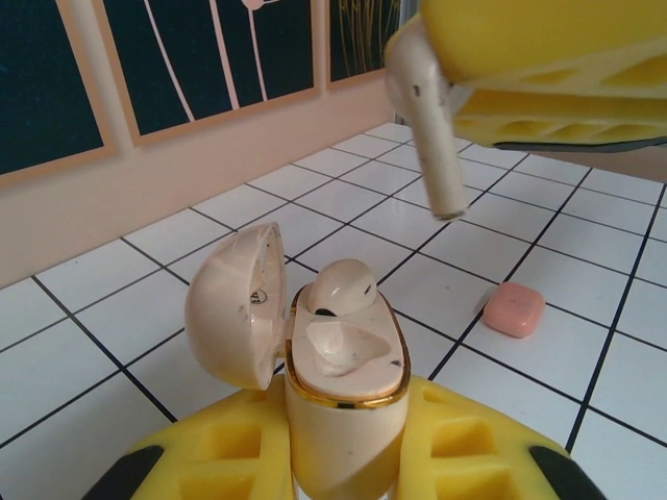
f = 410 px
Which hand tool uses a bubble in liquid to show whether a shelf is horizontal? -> A spirit level
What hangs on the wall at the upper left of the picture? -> Dark framed pictures
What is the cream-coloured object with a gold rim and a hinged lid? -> It is a charging case for wireless earbuds.
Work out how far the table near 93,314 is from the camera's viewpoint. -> Maybe 39.1 cm.
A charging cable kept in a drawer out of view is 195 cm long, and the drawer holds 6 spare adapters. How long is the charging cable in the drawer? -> 195 cm
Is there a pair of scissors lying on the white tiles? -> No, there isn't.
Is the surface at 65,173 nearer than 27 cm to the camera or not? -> no
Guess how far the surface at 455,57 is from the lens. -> The surface at 455,57 sits about 5.7 cm away.
